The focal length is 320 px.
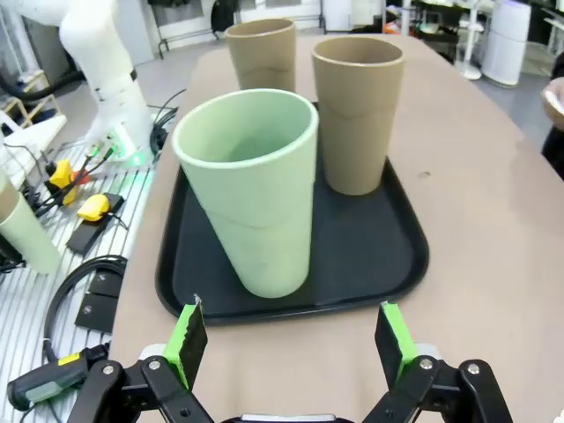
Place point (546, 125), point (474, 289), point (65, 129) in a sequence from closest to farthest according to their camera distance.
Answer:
point (474, 289) → point (546, 125) → point (65, 129)

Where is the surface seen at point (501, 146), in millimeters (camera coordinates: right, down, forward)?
(330, -117, 395)

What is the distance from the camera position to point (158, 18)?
317.0cm

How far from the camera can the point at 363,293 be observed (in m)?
0.273

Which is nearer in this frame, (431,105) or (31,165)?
(431,105)

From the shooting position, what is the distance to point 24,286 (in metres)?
0.491

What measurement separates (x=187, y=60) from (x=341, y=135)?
3540 millimetres

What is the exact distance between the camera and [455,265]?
0.282 metres

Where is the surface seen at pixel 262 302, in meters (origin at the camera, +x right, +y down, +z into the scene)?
(-0.019, 0.070, 0.279)

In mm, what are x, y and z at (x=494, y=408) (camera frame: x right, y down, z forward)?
(62, 54, 68)

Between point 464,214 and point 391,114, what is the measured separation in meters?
0.146

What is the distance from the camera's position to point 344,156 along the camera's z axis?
0.310 m

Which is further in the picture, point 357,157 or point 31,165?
point 31,165

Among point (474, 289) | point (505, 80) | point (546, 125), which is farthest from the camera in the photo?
point (505, 80)

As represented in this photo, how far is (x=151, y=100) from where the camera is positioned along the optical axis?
8.422ft

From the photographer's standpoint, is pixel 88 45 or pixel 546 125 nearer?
pixel 88 45

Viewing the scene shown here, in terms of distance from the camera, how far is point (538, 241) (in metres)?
0.284

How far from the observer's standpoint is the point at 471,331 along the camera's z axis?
0.776 feet

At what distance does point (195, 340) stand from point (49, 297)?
537 millimetres

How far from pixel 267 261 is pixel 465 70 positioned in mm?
3062

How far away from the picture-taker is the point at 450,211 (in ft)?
1.071

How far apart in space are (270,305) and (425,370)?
0.198 m

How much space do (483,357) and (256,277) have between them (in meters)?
0.207
